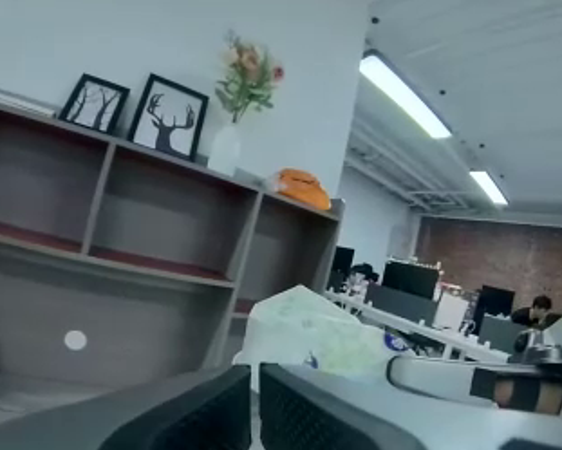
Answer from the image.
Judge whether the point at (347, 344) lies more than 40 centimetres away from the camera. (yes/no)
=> No
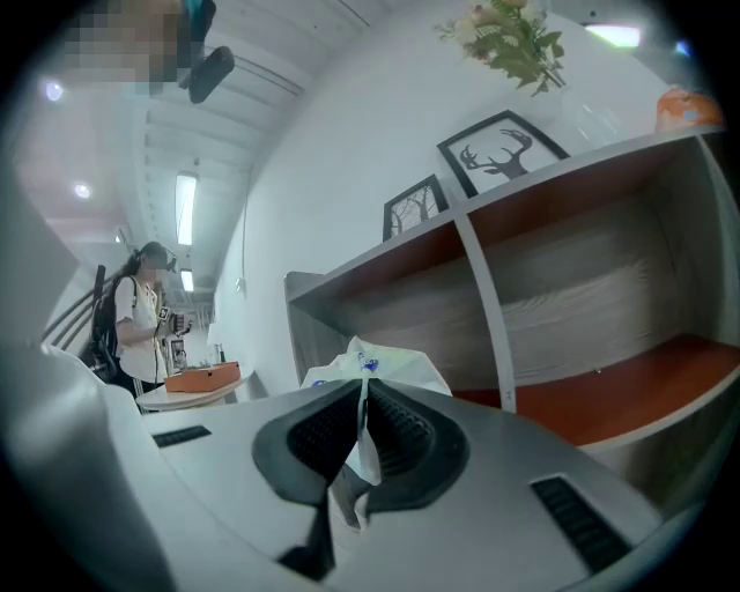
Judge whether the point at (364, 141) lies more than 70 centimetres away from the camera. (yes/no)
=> No
